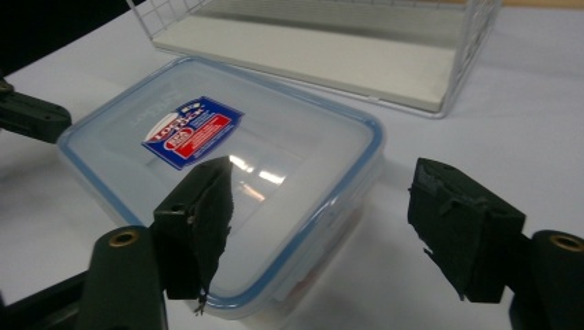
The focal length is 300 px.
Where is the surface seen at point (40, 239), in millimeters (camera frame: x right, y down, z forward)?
(-204, 60, 241)

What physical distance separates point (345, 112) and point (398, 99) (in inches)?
4.04

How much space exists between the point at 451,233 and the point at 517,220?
0.02m

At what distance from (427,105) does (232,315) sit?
0.21m

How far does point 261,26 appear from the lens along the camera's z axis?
379 mm

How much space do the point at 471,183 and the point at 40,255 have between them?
295 millimetres

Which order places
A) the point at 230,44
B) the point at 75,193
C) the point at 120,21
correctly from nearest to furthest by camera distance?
the point at 75,193, the point at 230,44, the point at 120,21

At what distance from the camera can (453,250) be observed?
0.08 m

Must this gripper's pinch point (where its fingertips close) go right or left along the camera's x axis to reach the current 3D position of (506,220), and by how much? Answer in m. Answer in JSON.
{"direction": "right", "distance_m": 0.040}

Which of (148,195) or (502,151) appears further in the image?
(502,151)

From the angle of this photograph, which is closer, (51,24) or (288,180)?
(288,180)

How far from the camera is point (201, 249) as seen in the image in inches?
2.91

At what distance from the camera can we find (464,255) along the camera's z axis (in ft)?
0.24

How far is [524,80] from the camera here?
0.25m

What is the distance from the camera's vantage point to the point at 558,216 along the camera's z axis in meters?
0.18

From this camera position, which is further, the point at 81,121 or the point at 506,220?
the point at 81,121

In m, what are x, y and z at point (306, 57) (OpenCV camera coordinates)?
(0.016, -0.114, 0.312)

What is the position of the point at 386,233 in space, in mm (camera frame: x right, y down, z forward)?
(61, 43, 190)

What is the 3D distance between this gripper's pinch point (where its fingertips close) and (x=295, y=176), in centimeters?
3.8

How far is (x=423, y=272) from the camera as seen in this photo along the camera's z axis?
171 millimetres

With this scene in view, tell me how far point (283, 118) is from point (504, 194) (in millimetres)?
151

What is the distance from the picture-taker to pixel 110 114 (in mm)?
209

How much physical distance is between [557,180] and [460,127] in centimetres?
7.0

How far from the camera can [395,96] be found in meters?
0.25

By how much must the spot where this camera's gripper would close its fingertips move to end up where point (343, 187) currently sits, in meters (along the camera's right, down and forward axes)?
(0.016, 0.002, 0.028)

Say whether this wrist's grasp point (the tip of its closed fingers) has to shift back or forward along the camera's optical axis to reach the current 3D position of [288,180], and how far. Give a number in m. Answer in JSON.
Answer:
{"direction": "forward", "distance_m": 0.036}

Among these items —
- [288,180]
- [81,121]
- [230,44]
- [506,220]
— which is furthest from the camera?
[230,44]
